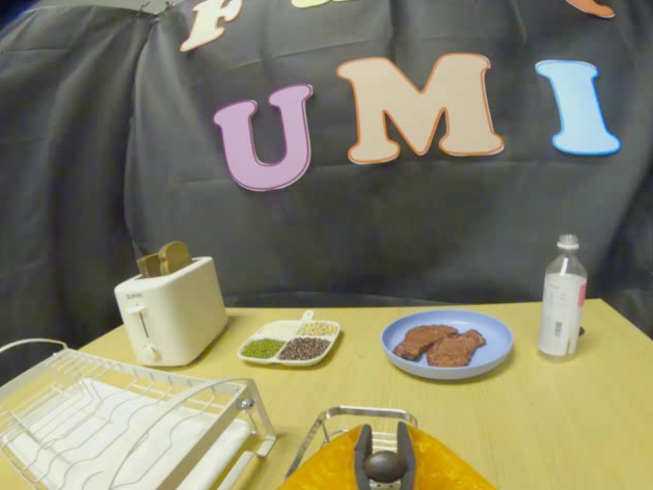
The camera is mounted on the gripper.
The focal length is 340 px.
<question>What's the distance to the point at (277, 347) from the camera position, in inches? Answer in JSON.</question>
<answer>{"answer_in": 20.7}</answer>
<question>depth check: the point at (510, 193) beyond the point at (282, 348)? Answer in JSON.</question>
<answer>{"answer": true}</answer>
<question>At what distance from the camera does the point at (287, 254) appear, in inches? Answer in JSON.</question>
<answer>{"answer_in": 33.0}</answer>
